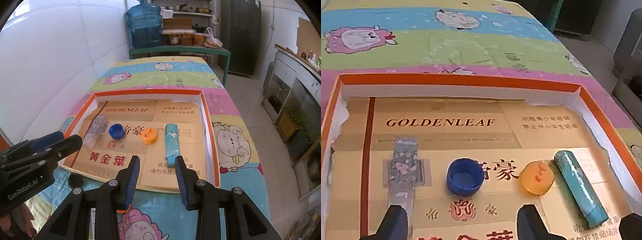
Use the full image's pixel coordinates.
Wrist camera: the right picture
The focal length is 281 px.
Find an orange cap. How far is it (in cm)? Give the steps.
Location: (537, 179)
Endpoints: (523, 167), (550, 187)
Span in the image = sqrt((550 - 523)**2 + (187 - 167)**2) = 34 px
True span ~ 2.9 cm
Distance = focal length * true span / span in the image = 281 * 2.9 / 34 = 24.0 cm
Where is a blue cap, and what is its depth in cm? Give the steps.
Location: (465, 176)
Endpoints: (446, 177), (485, 177)
Span in the image = 485 - 446 = 39 px
True span ~ 3.2 cm
Distance = focal length * true span / span in the image = 281 * 3.2 / 39 = 23.1 cm
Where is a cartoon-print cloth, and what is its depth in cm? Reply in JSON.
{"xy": [422, 35], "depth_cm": 43.8}
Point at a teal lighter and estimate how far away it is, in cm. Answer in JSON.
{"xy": [579, 188], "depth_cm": 24.0}
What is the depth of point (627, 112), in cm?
138.7
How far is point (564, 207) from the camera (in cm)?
23.6
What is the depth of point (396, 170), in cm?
20.9
